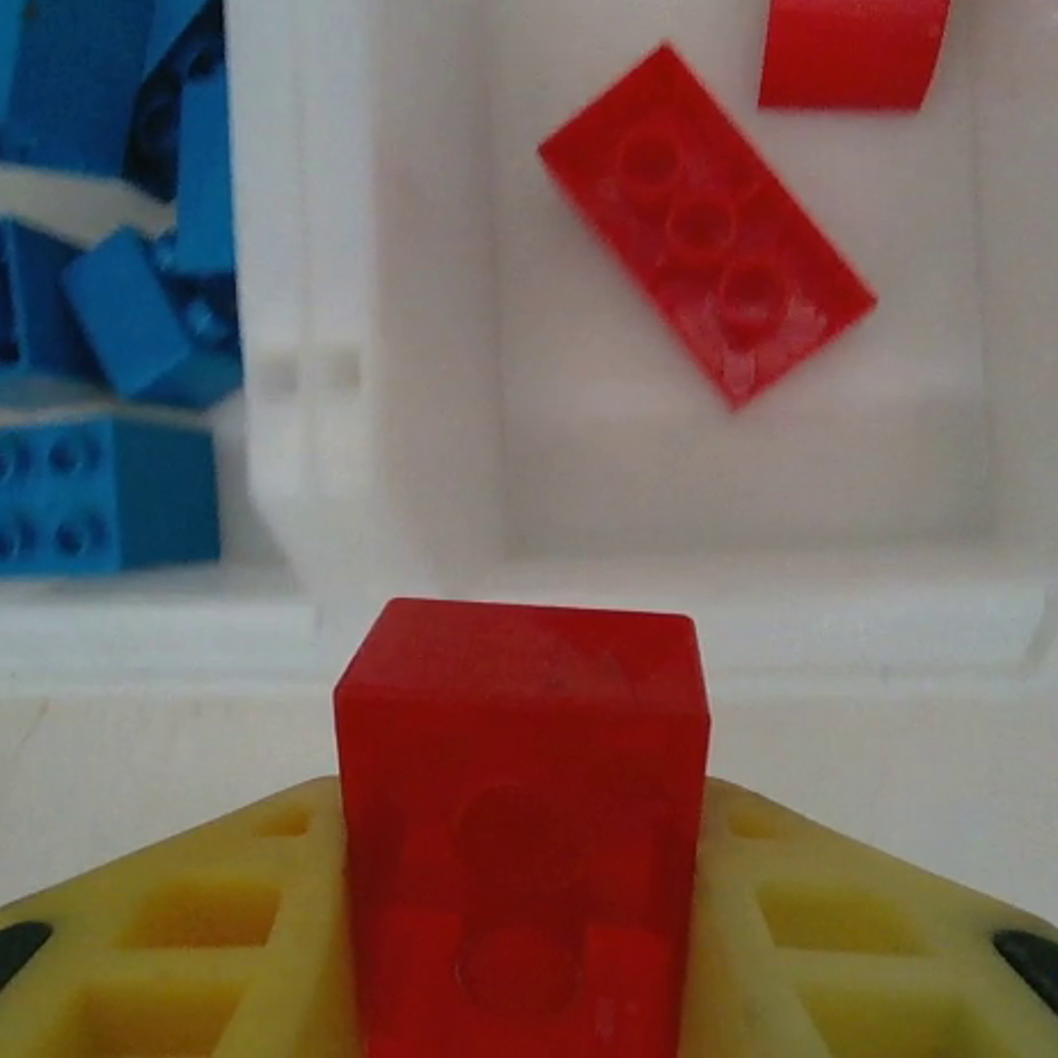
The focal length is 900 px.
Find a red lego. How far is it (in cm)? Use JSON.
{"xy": [525, 743], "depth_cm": 7.5}
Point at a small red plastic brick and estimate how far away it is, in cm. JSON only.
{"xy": [678, 193], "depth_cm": 16.7}
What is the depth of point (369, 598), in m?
0.14
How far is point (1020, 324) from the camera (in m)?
0.16
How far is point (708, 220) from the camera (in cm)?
16.6
